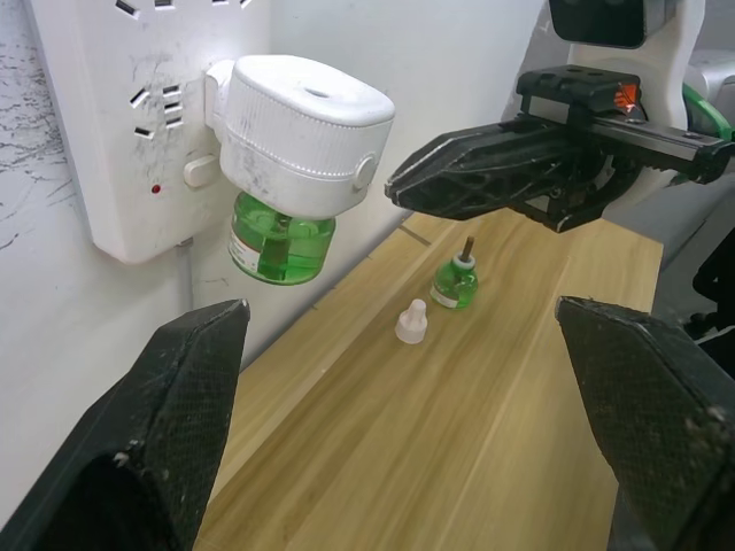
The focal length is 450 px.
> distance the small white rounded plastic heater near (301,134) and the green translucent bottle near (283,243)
4.8cm.
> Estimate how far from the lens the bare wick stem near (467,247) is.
42.6cm.
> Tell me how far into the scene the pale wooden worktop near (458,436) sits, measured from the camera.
35.4cm.
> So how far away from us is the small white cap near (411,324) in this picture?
40.6cm.
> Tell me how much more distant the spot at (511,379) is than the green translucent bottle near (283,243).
22.2cm.
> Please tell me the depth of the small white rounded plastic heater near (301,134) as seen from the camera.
14.4cm.
